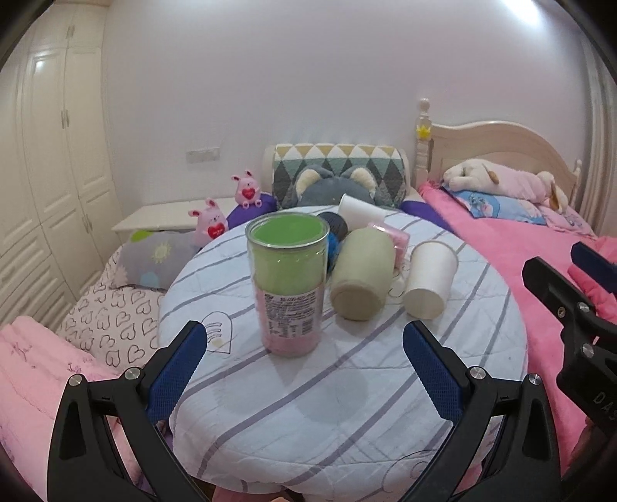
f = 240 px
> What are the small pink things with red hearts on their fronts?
They are toy rabbits.
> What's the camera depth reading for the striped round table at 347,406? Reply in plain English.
Measured from the camera, the striped round table at 347,406 is 17.4 centimetres away.
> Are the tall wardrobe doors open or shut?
The tall wardrobe doors are shut.
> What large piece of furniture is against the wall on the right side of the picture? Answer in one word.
Bed
